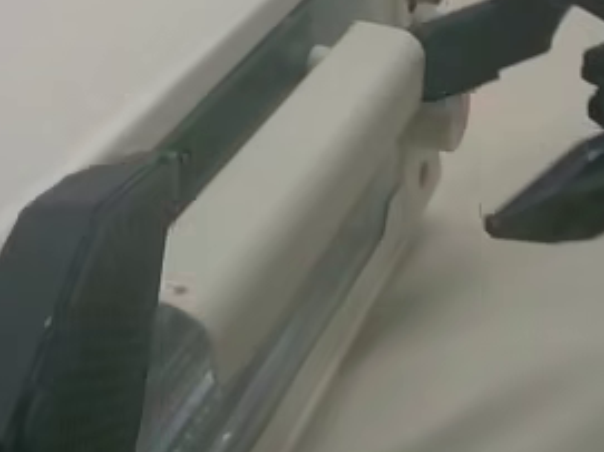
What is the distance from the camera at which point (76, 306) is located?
0.071m

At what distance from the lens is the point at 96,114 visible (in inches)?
7.47

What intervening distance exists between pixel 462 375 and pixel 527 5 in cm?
14.5

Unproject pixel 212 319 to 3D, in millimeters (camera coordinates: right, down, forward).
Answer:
(-18, 18, 181)

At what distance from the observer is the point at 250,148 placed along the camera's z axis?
0.222 metres

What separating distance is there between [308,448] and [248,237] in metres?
0.157

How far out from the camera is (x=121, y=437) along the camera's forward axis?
8.3 centimetres

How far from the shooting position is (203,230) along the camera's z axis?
197 millimetres

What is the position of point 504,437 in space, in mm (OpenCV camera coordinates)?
(74, 76, 326)

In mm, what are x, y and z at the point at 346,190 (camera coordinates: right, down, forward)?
(12, -10, 230)

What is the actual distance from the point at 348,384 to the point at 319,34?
14.9cm

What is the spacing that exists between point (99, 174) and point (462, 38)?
0.236m

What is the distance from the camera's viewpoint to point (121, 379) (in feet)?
0.270

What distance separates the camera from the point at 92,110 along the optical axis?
0.628ft

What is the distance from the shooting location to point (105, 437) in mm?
78

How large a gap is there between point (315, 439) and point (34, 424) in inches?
11.00

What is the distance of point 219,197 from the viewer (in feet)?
0.679
